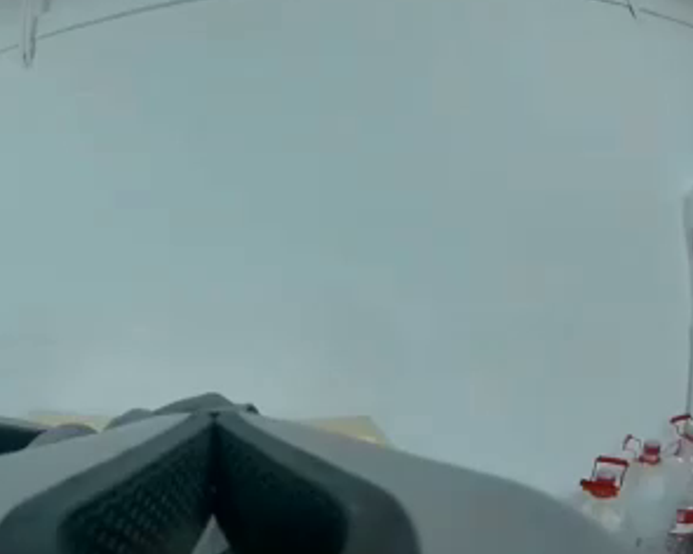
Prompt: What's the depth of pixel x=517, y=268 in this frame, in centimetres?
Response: 117.2 cm.

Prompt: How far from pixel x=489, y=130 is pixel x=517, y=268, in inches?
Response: 17.6 in.

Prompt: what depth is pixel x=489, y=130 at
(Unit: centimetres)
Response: 116.4 cm.

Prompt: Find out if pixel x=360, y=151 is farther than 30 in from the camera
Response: Yes.

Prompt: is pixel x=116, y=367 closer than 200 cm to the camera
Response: Yes.

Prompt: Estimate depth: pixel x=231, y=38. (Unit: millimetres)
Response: 997 mm.

